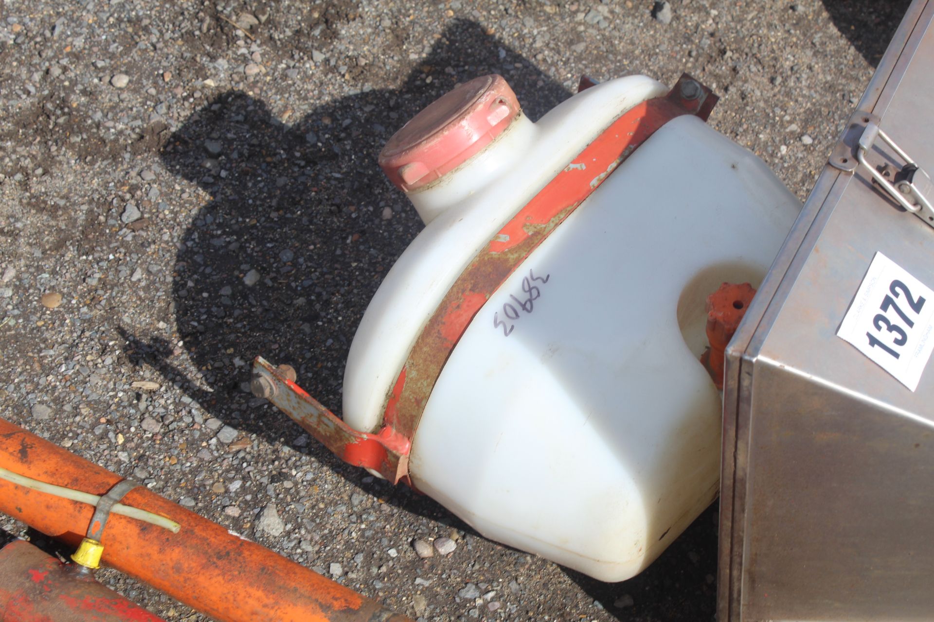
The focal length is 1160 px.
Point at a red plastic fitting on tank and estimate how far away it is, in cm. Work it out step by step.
Location: (724, 323)
Opposite edges: (713, 383), (735, 284)
Apparent size = sqrt((735 - 713)^2 + (383 - 284)^2) = 101 px
Actual size ≈ 8.6 cm
Depth = focal length * actual size / apparent size = 1160 * 8.6 / 101 = 98.8 cm
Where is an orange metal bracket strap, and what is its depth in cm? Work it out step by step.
Location: (482, 286)
Opposite edges: (329, 447), (688, 77)
Apparent size = sqrt((688 - 329)^2 + (447 - 77)^2) = 516 px
Actual size ≈ 45.3 cm
Depth = focal length * actual size / apparent size = 1160 * 45.3 / 516 = 101.8 cm
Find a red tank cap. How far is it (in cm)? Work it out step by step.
Location: (448, 132)
Opposite edges: (386, 175), (512, 90)
Apparent size = sqrt((512 - 386)^2 + (175 - 90)^2) = 152 px
Actual size ≈ 13.9 cm
Depth = focal length * actual size / apparent size = 1160 * 13.9 / 152 = 106.1 cm
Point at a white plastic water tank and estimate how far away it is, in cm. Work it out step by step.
Location: (590, 334)
Opposite edges: (534, 550), (613, 80)
Apparent size = sqrt((613 - 534)^2 + (550 - 80)^2) = 477 px
Actual size ≈ 41.4 cm
Depth = focal length * actual size / apparent size = 1160 * 41.4 / 477 = 100.7 cm
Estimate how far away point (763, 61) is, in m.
1.568
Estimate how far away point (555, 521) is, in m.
1.010
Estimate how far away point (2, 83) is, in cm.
147.7
